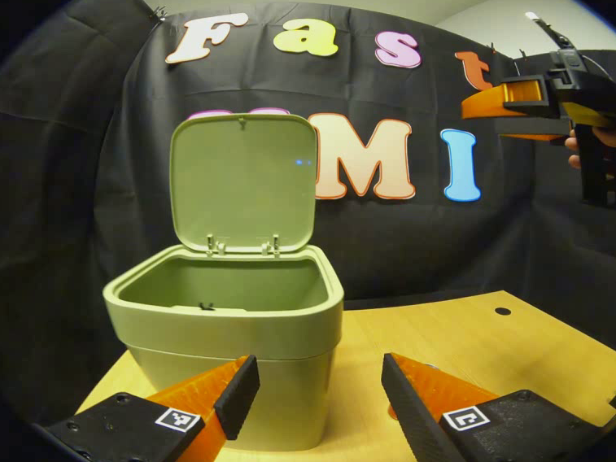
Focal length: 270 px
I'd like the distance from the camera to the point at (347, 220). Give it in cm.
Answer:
The depth is 73 centimetres.
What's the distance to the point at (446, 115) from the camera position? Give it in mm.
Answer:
Roughly 705 millimetres from the viewpoint.
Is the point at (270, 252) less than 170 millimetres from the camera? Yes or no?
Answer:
no
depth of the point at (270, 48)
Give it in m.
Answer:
It's roughly 0.63 metres from the lens.
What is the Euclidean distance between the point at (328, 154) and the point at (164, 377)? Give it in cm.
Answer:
Estimated: 68 centimetres.
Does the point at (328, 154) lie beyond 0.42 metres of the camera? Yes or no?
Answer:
yes
